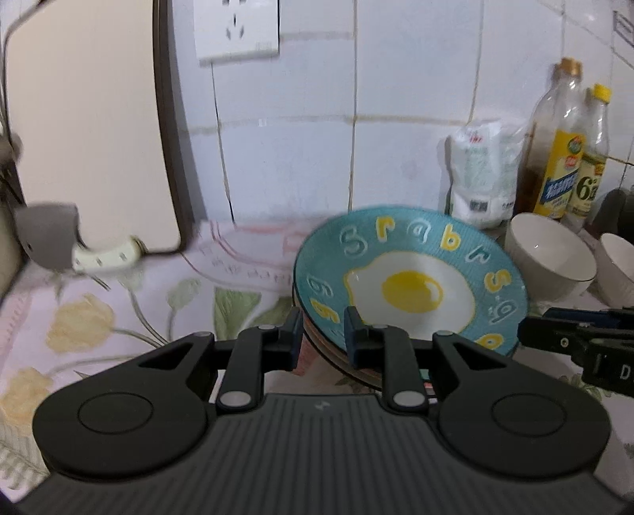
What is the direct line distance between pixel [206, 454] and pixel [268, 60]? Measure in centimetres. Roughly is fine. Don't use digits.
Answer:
Thirty-two centimetres.
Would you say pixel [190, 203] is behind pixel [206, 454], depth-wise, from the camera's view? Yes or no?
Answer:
Yes.
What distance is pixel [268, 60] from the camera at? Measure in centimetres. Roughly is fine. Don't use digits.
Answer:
Twenty-six centimetres.
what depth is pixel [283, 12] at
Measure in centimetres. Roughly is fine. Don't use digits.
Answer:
Twenty-three centimetres.
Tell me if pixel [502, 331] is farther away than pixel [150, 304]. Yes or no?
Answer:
No.
